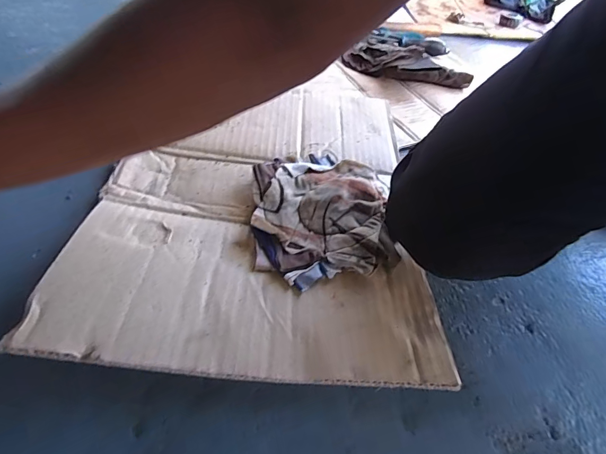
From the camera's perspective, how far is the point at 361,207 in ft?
1.365

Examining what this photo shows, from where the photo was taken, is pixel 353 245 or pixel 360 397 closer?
pixel 360 397

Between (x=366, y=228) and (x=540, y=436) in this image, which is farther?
(x=366, y=228)

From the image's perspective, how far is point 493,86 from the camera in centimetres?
36.4

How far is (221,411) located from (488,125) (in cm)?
33.2

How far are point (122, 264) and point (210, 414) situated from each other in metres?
0.142

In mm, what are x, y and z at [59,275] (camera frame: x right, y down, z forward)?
(-188, 37, 316)

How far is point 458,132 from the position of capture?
0.368m

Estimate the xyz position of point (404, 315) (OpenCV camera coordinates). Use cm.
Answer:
(9.0, 7.8, 34.4)

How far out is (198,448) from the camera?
273 millimetres

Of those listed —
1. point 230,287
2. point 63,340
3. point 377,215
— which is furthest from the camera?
point 377,215

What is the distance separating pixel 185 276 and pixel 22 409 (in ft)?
0.448

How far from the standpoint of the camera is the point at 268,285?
1.153 feet

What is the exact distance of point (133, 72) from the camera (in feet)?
0.774

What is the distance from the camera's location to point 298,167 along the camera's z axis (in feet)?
1.468

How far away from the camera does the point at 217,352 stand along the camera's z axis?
0.970ft

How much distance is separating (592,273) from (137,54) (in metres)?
0.492

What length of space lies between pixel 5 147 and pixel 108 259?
116mm

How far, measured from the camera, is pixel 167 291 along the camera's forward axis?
0.325 metres

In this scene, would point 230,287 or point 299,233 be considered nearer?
point 230,287

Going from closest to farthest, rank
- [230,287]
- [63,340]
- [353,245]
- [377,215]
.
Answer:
[63,340] < [230,287] < [353,245] < [377,215]

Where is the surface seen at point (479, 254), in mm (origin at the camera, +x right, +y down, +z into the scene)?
(154, 24, 335)

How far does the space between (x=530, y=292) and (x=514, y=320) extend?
0.049 metres
